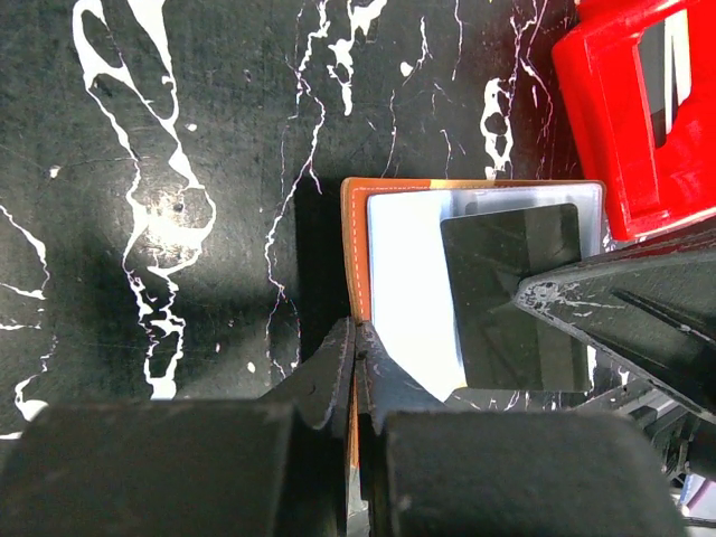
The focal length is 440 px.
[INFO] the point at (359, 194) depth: 146 mm
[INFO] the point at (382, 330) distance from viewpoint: 158 mm
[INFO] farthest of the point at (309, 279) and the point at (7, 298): the point at (309, 279)
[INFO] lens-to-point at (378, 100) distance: 173 mm
